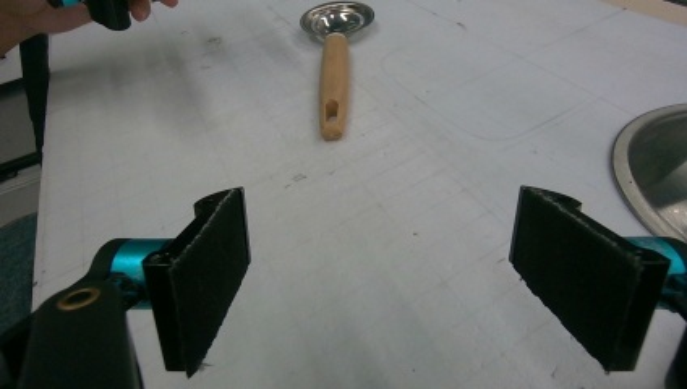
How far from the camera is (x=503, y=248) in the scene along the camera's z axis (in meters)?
0.179

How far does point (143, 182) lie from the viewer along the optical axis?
0.802 feet

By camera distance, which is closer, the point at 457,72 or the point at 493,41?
the point at 457,72

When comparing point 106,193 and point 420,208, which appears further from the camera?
point 106,193

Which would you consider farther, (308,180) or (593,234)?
(308,180)

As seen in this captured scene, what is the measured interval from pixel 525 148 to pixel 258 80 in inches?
8.85

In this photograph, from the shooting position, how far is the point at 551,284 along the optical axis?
8.4 centimetres

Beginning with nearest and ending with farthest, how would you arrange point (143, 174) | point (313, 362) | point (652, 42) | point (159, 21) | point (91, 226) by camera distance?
point (313, 362) → point (91, 226) → point (143, 174) → point (652, 42) → point (159, 21)

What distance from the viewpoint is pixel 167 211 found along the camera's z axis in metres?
0.224

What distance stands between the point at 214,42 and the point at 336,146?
0.742ft

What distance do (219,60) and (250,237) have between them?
0.735ft

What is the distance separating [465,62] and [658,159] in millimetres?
153

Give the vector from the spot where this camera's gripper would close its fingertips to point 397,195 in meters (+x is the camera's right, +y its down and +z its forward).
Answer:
(0.023, -0.006, 0.098)

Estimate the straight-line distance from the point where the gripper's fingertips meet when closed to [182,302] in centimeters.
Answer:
6.3

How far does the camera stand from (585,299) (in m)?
0.074

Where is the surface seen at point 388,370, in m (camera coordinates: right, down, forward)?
(0.019, 0.075, 0.149)

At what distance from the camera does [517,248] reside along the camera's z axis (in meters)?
0.097

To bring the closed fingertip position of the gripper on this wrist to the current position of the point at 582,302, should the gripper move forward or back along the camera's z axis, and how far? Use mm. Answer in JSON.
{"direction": "back", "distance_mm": 38}

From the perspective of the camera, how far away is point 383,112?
10.35 inches

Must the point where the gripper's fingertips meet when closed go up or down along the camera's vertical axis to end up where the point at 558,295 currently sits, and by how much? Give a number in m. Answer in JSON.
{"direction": "down", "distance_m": 0.017}

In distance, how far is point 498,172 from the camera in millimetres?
213

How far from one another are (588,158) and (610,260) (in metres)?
0.177

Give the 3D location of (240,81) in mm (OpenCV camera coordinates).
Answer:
(-93, -101, 316)

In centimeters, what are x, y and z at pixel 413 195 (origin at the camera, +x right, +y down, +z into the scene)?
(4.1, 0.1, 20.9)

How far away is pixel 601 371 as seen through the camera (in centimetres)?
13.9

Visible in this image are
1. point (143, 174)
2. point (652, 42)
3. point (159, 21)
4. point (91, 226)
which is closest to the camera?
point (91, 226)

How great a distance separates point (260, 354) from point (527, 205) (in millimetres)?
130
